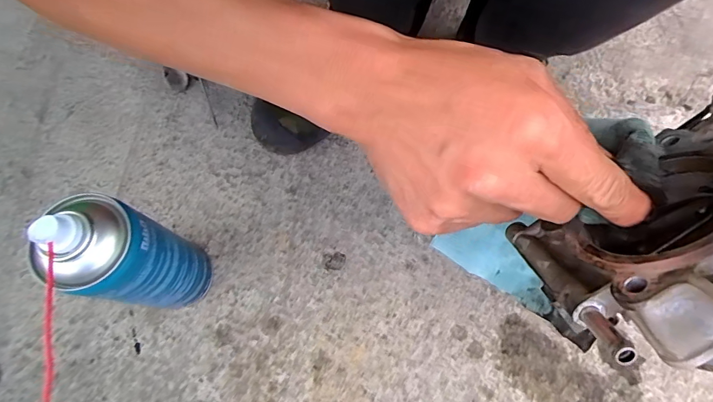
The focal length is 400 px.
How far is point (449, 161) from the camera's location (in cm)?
16.0

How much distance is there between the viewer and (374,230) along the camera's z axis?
0.417 m

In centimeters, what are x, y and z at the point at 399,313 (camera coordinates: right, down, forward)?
(4.2, 10.9, 38.7)

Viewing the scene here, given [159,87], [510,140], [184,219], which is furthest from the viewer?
[159,87]

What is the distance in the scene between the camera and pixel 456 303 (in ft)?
1.285

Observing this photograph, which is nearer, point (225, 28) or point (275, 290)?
point (225, 28)

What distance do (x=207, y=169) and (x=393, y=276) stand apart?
0.231 m

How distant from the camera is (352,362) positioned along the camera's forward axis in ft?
1.217

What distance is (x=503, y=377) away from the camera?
0.368 m

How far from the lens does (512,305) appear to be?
391 mm

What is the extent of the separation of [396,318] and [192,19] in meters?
0.301

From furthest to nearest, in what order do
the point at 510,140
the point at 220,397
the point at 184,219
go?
1. the point at 184,219
2. the point at 220,397
3. the point at 510,140

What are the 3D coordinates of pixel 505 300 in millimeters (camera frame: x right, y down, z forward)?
(147, 98, 393)

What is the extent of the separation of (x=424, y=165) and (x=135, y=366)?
34.4 cm

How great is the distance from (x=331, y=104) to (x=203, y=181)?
0.284 meters

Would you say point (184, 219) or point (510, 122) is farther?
point (184, 219)

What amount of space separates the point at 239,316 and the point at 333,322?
0.298 ft

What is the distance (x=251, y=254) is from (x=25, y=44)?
38.2 centimetres

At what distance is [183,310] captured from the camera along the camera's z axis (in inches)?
15.06

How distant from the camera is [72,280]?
0.241 meters

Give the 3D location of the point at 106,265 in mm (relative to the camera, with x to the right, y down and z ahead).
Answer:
(-156, 40, 248)

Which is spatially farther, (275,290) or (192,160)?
(192,160)

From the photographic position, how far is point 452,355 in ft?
1.228
